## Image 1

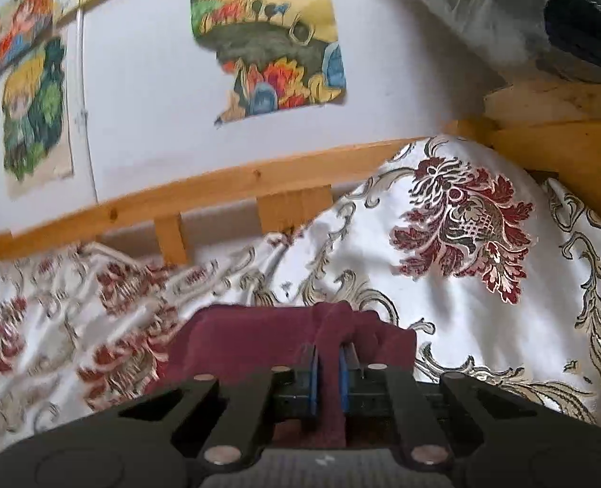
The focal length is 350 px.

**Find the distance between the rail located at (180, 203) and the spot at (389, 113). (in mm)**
Around 390 mm

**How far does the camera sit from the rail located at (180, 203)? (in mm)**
Around 569 mm

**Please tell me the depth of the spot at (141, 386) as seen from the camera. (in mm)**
Around 308 mm

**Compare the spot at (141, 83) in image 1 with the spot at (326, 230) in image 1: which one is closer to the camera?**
The spot at (326, 230) in image 1

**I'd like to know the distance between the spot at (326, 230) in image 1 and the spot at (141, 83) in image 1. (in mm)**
Around 494 mm

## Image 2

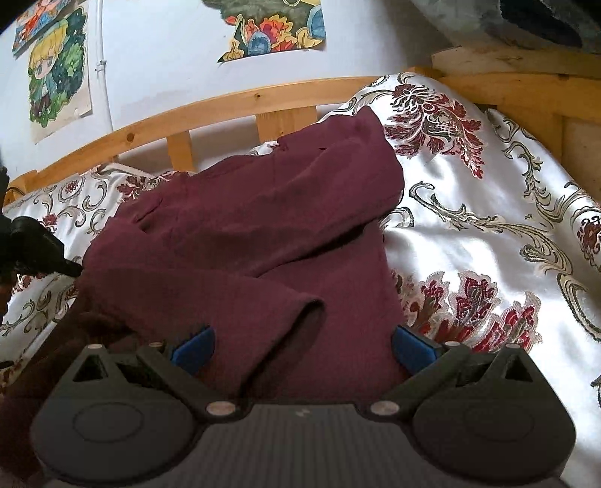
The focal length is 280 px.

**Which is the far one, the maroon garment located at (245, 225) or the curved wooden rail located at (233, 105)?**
The curved wooden rail

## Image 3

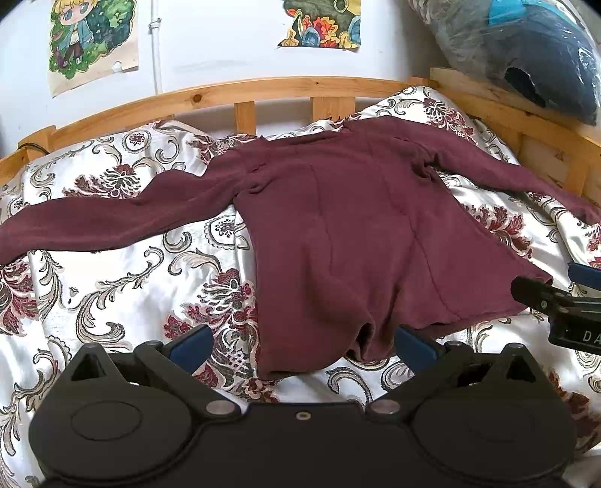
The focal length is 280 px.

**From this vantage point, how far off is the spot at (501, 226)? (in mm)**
Around 350 mm

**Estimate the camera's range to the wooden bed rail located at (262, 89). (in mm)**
Around 561 mm

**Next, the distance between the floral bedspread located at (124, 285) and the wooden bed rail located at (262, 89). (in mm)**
Around 519 mm

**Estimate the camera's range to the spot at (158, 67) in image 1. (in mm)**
Around 591 mm

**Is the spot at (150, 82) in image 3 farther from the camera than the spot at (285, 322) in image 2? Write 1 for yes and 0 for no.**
1

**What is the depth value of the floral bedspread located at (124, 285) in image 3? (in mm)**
Around 285 mm

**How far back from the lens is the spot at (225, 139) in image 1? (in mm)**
Around 610 mm

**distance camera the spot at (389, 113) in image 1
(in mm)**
Around 576 mm

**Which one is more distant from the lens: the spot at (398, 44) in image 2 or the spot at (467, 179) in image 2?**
The spot at (398, 44) in image 2

